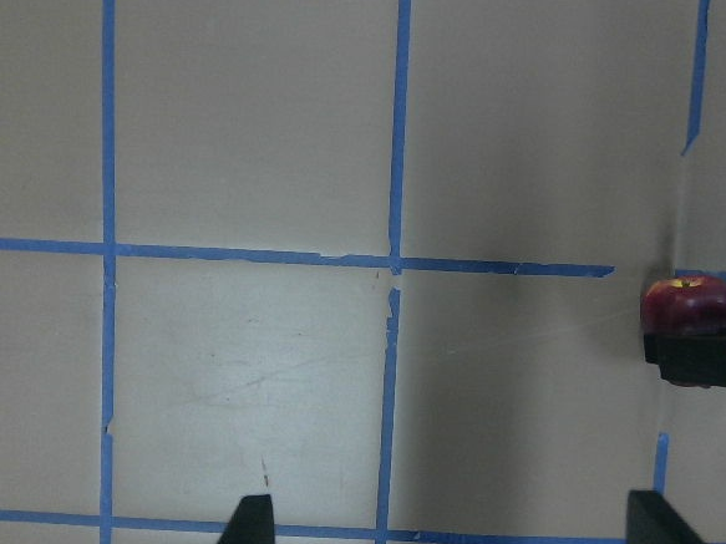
With respect to the gripper tips, the lateral displacement of the red apple located at (685, 304) is 0.194 meters right.
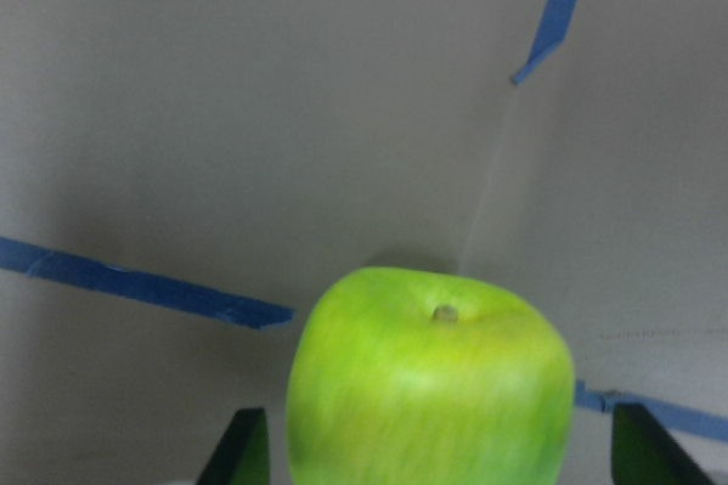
With respect to the gripper tips, the lateral displacement of the green apple located at (433, 383) is 0.002 meters left.
